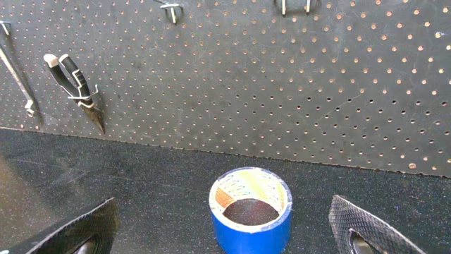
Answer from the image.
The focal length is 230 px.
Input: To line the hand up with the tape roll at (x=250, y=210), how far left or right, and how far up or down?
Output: right 3.0 centimetres / down 15.6 centimetres
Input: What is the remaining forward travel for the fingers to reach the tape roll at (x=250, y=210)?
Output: 13.7 centimetres
